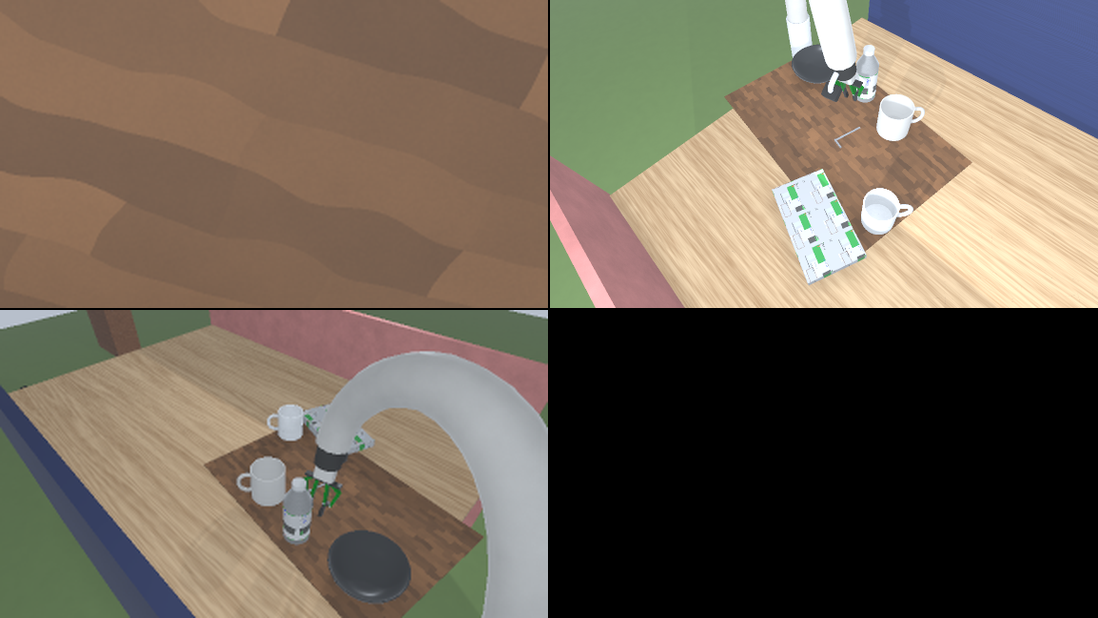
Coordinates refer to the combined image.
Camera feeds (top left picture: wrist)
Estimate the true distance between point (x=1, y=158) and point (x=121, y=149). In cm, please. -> About 2.2 cm.
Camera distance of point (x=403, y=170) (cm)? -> About 15.4 cm.
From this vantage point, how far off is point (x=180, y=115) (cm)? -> About 14.6 cm.
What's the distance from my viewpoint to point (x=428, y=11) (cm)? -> About 14.0 cm.
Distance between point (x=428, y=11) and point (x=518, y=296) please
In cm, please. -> About 6.4 cm.
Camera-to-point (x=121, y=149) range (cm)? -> About 14.9 cm.
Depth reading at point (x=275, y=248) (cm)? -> About 16.0 cm.
